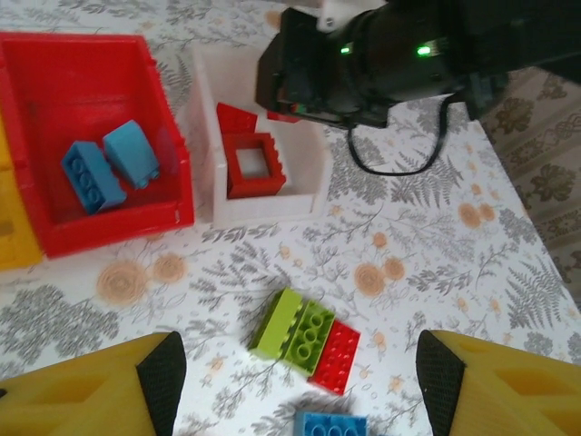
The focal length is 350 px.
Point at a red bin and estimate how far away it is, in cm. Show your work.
Position in the image: (109, 222)
Opposite edges: (71, 35), (119, 240)
Apparent size = √((119 - 71)² + (240 - 35)²) = 211 px
Real size ≈ 18.2 cm
Depth = focal length × real size / apparent size = 350 × 18.2 / 211 = 30.2 cm
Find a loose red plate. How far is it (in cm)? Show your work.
Position in the image: (334, 359)
Opposite edges: (324, 388), (352, 328)
Apparent size = √((352 - 324)² + (388 - 328)²) = 66 px
Real size ≈ 6.3 cm
Depth = focal length × real size / apparent size = 350 × 6.3 / 66 = 33.4 cm
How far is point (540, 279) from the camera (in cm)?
52.4
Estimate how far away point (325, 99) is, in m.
0.248
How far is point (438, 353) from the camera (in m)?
0.080
